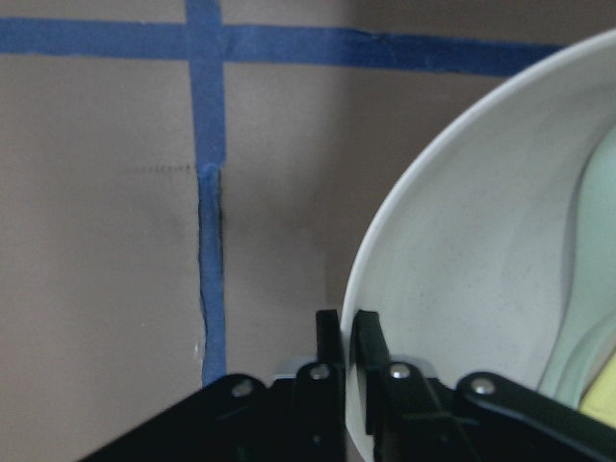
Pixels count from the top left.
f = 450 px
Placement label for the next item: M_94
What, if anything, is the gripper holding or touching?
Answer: The gripper appears to have the rim of a white dish between its fingers.
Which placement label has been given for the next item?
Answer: The placement label for the next item is M_94.
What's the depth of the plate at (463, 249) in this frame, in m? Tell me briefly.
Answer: It's roughly 0.160 m from the lens.
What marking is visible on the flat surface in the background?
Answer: Crossing strips of blue tape
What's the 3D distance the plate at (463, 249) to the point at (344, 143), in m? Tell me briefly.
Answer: About 0.058 m apart.
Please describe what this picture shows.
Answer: A black gripper is positioned at the rim of a round white dish containing a pale green object and a partly visible yellow object, above a greyish-brown surface marked with blue strips.
